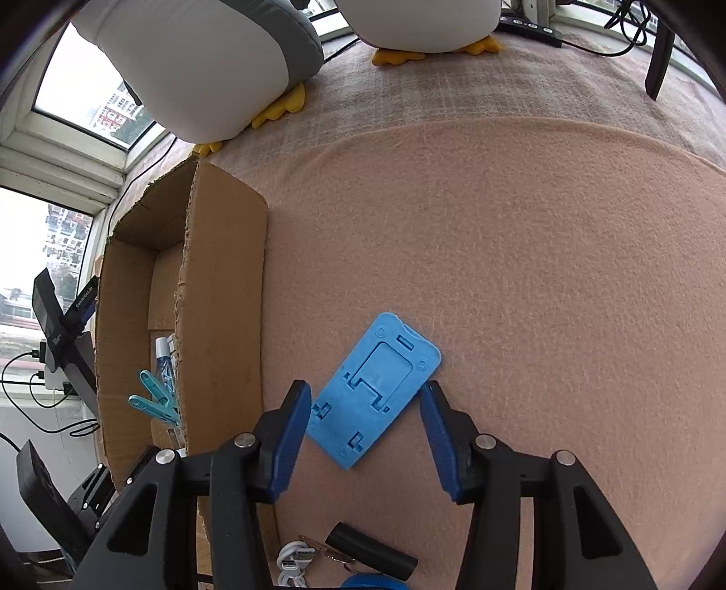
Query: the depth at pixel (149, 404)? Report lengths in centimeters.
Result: 14.4 cm.
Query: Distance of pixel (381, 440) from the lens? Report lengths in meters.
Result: 0.130 m.
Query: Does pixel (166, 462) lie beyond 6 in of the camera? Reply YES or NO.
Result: NO.
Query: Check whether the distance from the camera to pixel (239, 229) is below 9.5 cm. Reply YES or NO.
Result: NO.
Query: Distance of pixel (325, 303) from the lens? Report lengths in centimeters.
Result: 14.9 cm.
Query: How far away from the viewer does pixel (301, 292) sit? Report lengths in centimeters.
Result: 15.6 cm.
